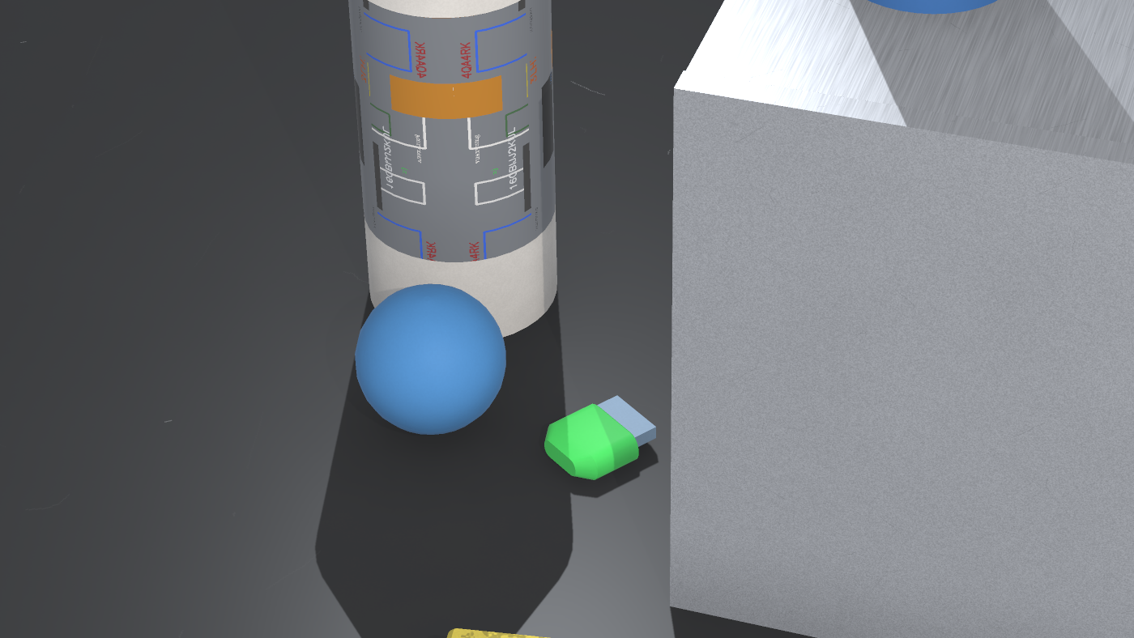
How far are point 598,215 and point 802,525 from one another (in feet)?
0.873

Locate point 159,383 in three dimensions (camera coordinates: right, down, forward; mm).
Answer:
(-158, 25, 1119)

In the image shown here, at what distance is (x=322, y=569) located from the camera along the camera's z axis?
1.033m

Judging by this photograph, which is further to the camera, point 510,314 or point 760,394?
point 510,314

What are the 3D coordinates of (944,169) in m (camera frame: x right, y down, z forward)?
(0.114, -0.045, 0.869)

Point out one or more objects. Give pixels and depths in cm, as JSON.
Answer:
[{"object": "plug", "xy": [598, 438], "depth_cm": 107.0}]

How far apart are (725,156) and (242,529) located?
10.37 inches

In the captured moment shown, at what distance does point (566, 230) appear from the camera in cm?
119.6

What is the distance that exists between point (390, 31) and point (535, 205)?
10.0cm

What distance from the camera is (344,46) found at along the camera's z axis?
1.313 m

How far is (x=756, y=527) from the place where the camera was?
0.979 m

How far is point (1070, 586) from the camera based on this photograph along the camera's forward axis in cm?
95.0

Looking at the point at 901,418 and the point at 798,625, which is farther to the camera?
the point at 798,625

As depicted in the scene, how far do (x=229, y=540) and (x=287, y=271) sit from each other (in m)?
0.164

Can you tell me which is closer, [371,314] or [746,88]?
[746,88]

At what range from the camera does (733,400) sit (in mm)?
949

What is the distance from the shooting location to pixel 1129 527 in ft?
3.043

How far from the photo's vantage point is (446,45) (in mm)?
1052
